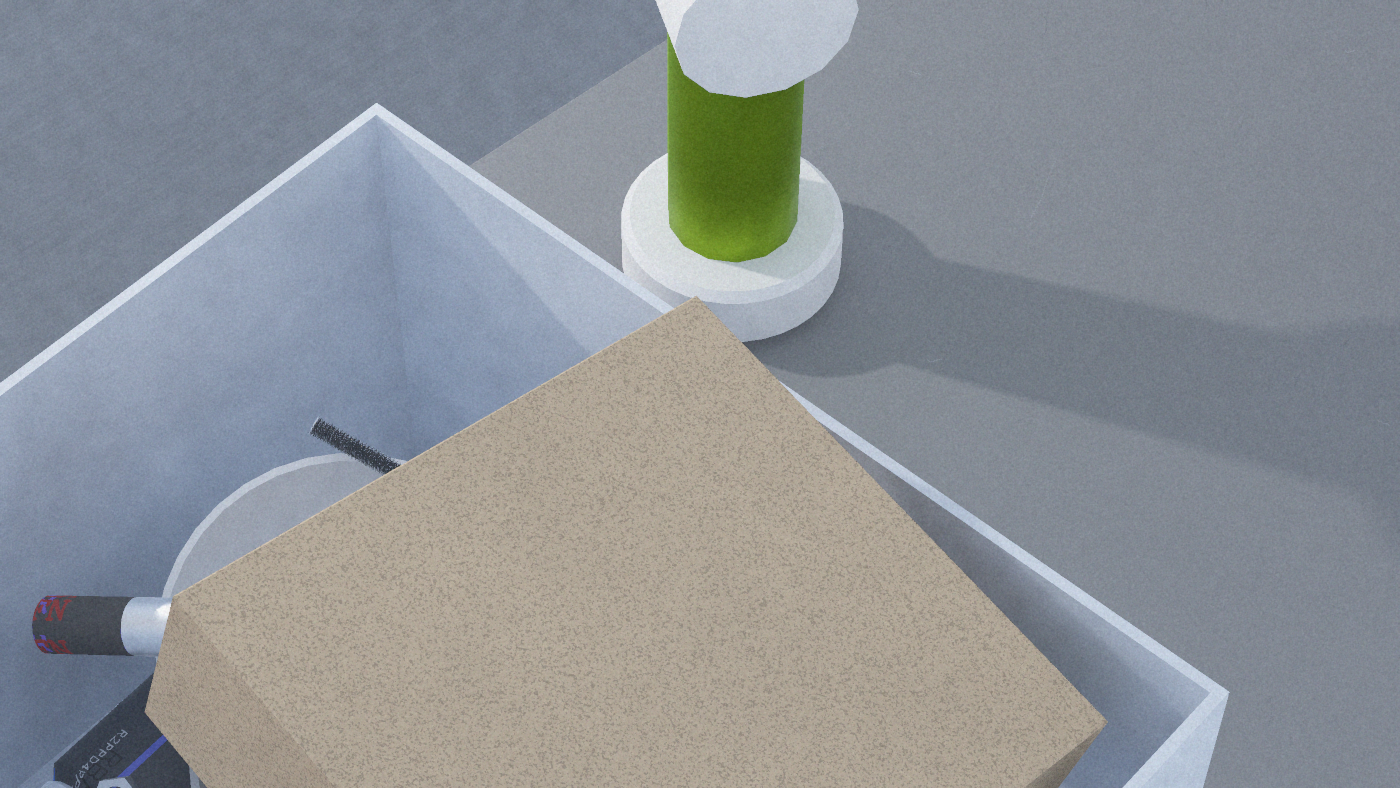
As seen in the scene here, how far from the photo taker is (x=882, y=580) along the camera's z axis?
0.952m

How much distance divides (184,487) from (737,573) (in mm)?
304

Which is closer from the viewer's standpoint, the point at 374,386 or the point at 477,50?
the point at 374,386

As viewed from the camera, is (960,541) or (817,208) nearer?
(960,541)

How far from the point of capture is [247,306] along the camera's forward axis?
1.114 meters

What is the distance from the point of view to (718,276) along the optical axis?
1.305 m

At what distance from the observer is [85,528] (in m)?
1.111

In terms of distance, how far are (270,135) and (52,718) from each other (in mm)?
703

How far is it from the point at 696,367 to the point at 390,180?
0.208 m

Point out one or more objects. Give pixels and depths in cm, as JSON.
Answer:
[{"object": "battery", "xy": [100, 625], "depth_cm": 102.5}]

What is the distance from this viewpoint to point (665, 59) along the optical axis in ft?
4.722

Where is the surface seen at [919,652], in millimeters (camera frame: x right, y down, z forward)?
(71, 84, 939)

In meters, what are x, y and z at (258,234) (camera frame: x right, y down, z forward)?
(-0.167, -0.060, 1.094)

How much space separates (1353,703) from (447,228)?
42.6 centimetres

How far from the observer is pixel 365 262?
1162mm

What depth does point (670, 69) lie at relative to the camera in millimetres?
1243

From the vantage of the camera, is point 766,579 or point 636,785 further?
point 766,579

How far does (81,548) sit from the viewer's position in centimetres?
111.6
